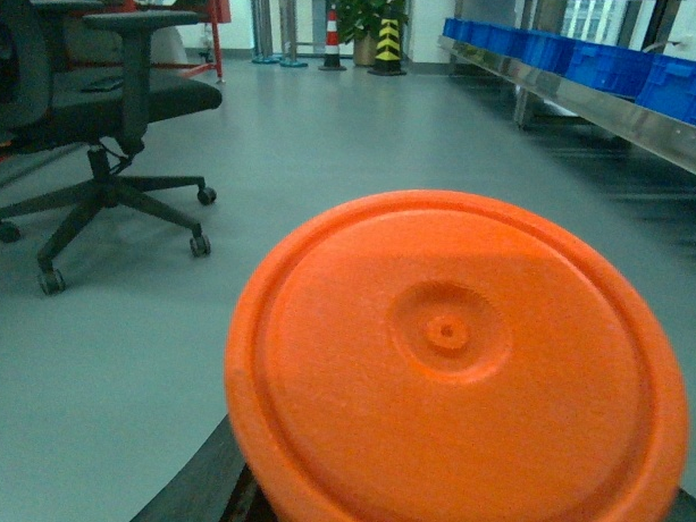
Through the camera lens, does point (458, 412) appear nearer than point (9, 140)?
Yes

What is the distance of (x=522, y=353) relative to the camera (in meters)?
0.065

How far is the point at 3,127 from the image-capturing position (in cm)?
102.2

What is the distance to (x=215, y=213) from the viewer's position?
1.536 m

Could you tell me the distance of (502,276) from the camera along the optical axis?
0.066 metres

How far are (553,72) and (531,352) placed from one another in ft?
7.369

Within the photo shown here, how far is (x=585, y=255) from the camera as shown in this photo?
0.067m

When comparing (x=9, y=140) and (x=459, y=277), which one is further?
(x=9, y=140)

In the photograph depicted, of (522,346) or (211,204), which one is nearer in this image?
(522,346)

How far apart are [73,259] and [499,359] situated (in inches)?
56.63

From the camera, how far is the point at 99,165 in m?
1.316

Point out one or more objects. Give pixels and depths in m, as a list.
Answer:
- round orange capacitor (451, 365): 0.066 m

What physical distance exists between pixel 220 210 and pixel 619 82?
1.449 metres

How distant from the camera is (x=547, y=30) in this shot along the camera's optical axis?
2312 millimetres

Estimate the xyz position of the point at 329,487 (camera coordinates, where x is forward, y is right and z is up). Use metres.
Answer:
(0.064, -0.003, -0.032)

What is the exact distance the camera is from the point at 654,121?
1.285 meters

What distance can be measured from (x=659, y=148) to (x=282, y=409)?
1530 mm

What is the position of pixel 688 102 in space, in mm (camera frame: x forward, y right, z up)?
(1241, 944, 441)
